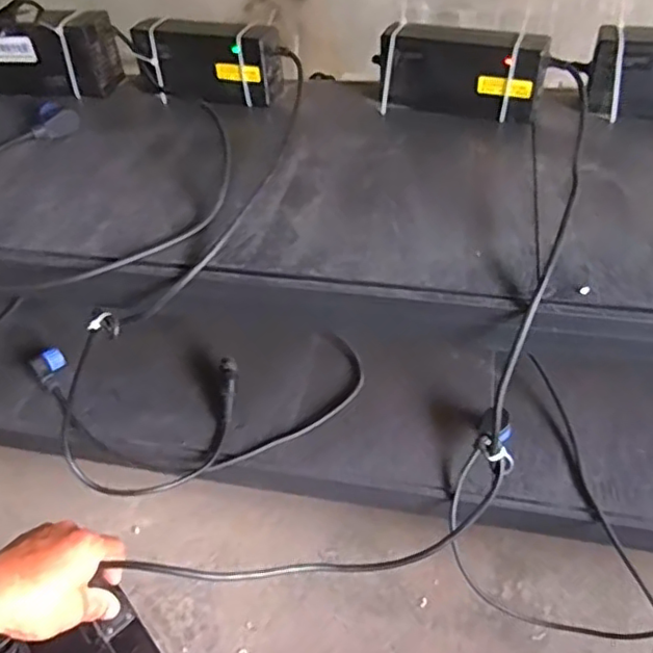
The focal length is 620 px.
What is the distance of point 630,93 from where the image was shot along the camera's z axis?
65.3cm

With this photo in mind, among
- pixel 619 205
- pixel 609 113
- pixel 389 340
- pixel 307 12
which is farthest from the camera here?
pixel 307 12

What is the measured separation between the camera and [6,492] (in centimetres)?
90.7

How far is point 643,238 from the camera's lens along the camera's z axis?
1.727ft

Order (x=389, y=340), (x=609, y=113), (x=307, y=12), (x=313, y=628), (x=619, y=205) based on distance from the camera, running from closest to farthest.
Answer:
(x=619, y=205) < (x=609, y=113) < (x=313, y=628) < (x=389, y=340) < (x=307, y=12)

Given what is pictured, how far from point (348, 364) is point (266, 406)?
124mm

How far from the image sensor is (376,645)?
0.75m

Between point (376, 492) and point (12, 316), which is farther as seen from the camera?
point (12, 316)

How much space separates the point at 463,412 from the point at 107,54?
62.7cm

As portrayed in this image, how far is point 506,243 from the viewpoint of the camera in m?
0.54

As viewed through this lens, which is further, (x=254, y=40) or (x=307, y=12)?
(x=307, y=12)

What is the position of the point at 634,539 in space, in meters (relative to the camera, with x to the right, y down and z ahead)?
(0.328, 0.226, 0.664)

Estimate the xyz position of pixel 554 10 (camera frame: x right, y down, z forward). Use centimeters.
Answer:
(43.2, -59.7, 118.1)

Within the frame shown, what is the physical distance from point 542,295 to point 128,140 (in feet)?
1.61

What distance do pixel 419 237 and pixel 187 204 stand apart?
22.8 cm

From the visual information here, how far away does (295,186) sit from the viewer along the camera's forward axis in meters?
0.62

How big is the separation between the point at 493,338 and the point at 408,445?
26.5 cm

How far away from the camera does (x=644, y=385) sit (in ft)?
2.55

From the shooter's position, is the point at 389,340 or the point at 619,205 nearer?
the point at 619,205

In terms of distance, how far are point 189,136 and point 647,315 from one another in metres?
0.50

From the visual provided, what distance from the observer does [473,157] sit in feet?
2.08

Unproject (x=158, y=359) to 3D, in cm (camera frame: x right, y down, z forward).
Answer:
(-22.8, 4.4, 84.7)

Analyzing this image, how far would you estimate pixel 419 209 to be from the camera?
0.57 m
